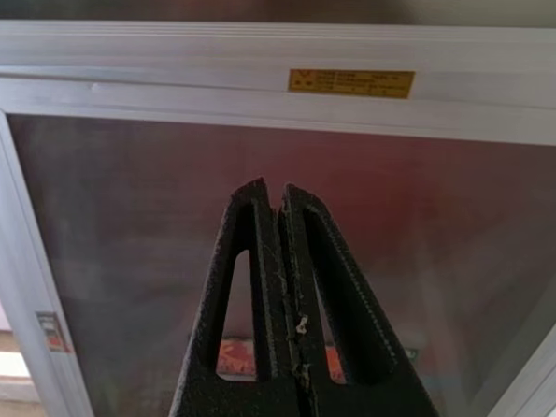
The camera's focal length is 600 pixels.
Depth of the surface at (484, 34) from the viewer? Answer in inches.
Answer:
16.9 inches
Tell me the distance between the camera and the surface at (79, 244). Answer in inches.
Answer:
23.8 inches
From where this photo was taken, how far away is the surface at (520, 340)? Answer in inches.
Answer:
27.3 inches
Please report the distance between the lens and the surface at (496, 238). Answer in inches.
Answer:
22.7 inches
